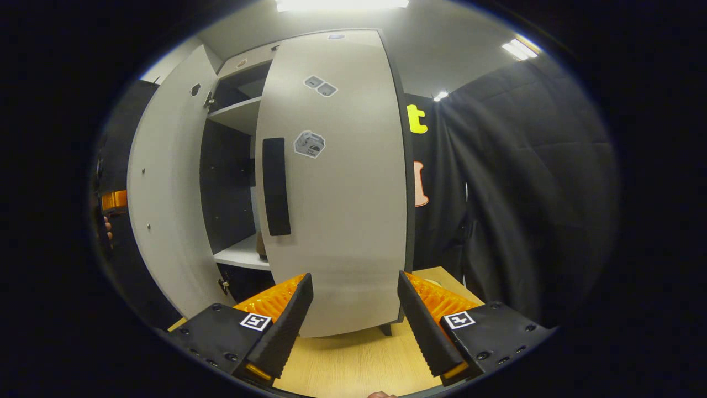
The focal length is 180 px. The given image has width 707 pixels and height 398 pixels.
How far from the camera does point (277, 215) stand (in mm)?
228

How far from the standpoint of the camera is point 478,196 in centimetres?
83.9

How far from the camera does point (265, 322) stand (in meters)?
0.060

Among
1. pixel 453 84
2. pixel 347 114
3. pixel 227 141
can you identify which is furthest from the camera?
pixel 453 84

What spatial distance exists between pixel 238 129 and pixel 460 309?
0.747 m

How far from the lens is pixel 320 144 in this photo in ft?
0.768

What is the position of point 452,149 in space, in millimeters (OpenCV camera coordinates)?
(699, -433, 1063)

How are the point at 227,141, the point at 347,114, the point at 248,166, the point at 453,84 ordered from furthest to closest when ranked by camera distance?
1. the point at 453,84
2. the point at 248,166
3. the point at 227,141
4. the point at 347,114

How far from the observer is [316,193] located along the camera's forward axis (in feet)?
0.791

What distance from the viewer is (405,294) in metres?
0.114

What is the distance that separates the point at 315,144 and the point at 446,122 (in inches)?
51.77

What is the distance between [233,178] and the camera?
20.60 inches

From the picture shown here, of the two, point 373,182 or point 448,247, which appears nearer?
point 373,182

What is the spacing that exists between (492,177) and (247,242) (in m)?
1.175

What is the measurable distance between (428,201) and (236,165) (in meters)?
1.082

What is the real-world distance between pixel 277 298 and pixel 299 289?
0.065 ft

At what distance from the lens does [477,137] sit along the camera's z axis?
792 mm

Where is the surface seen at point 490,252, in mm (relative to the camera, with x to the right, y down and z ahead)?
(736, 306, 706)

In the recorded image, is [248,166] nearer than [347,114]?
No

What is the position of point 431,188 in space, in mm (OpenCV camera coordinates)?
(515, -107, 1085)

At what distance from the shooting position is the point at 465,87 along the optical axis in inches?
30.24

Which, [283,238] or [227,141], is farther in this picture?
[227,141]

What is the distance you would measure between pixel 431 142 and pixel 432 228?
69.2 cm
